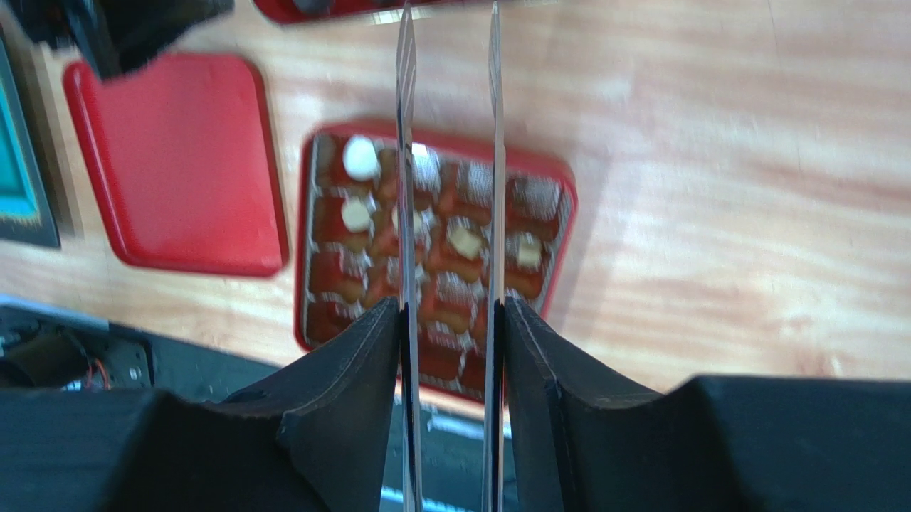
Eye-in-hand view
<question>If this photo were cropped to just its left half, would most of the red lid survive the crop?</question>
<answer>Yes.</answer>
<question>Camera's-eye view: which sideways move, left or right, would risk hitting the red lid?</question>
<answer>Left.</answer>
